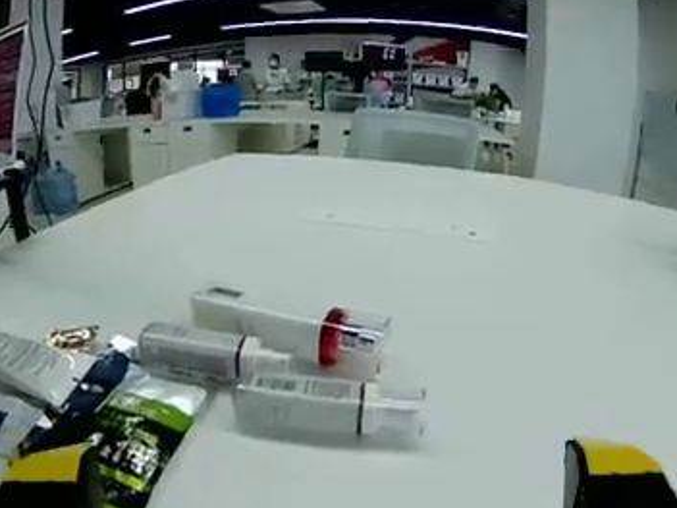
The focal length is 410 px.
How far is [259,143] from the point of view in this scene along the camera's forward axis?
129.24 inches

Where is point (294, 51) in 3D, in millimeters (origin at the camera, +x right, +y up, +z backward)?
(-613, 2852, -5197)

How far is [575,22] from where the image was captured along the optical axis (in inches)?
75.55

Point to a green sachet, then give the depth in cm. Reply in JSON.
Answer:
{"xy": [137, 452], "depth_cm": 20.5}

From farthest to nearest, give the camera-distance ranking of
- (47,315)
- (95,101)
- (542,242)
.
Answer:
1. (95,101)
2. (542,242)
3. (47,315)

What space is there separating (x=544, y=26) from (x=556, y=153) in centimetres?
84.1

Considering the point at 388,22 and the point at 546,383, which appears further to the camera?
the point at 388,22

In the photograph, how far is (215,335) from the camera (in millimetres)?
286

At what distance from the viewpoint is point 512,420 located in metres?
0.25

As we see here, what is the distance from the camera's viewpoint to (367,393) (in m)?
0.24

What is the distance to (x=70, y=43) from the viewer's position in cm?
414.6

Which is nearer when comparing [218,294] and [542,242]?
[218,294]

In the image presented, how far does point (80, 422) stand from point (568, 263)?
0.58m

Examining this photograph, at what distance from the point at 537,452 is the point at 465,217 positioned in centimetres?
50.5

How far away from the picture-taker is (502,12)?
436.0cm

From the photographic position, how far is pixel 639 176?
249.7cm

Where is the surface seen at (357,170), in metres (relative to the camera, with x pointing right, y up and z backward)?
(0.048, 0.208, -1.007)

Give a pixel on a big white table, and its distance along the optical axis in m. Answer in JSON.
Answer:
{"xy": [529, 325], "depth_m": 0.361}

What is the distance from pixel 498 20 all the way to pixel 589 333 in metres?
5.50
